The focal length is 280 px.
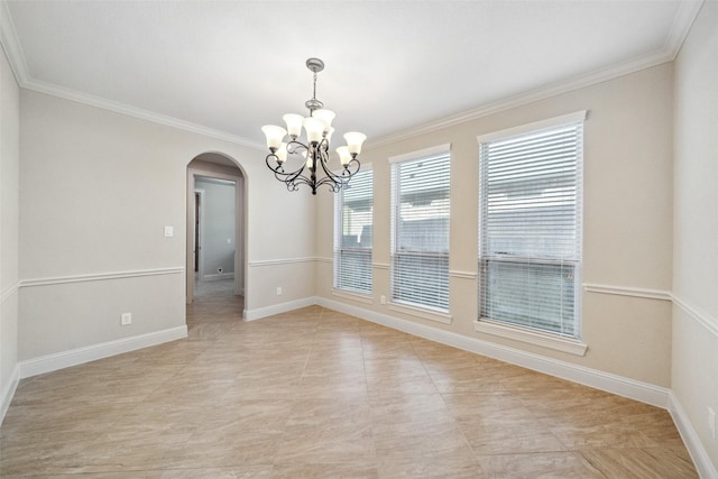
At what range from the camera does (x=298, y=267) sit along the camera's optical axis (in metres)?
4.90

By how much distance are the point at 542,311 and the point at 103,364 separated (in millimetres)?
4314

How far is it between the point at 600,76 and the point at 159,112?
4348 millimetres

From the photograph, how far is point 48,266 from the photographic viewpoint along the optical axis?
266 centimetres

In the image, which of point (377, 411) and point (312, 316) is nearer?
point (377, 411)

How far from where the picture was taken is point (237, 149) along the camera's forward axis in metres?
4.07

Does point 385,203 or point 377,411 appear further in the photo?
point 385,203

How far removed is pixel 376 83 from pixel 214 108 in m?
1.81

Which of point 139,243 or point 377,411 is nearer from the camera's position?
point 377,411

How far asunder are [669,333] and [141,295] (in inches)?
193

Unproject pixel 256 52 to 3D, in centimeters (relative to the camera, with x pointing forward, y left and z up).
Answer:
(211, 76, 139)

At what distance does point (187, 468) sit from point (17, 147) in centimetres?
298

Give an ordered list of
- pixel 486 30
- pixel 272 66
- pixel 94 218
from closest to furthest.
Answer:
pixel 486 30
pixel 272 66
pixel 94 218

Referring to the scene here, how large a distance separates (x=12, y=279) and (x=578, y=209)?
15.7 feet

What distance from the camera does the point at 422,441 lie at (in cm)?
178

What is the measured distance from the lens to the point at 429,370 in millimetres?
2705

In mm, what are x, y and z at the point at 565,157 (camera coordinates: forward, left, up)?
(2541, -1854, 733)

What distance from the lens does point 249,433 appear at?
184 cm

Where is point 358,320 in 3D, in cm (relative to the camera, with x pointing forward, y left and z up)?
(426, 1, -121)

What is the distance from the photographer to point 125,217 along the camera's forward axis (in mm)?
3092

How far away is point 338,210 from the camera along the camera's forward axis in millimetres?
4785

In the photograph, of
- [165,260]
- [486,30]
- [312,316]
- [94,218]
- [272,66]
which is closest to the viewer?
[486,30]

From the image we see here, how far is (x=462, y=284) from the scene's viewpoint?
10.6 feet
